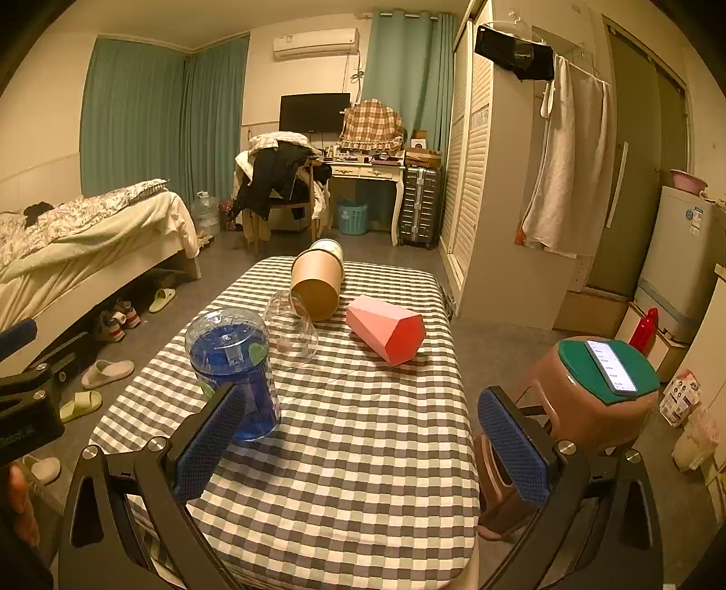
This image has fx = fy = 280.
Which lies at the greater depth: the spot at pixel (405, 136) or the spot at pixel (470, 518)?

the spot at pixel (405, 136)

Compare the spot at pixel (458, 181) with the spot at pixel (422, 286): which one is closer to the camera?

the spot at pixel (422, 286)

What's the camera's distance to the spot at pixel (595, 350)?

0.43 meters

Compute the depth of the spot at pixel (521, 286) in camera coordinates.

1.29 meters

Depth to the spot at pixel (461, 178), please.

1.77 meters

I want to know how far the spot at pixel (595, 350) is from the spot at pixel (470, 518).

0.48 meters

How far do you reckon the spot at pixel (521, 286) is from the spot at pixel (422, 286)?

1.03 meters

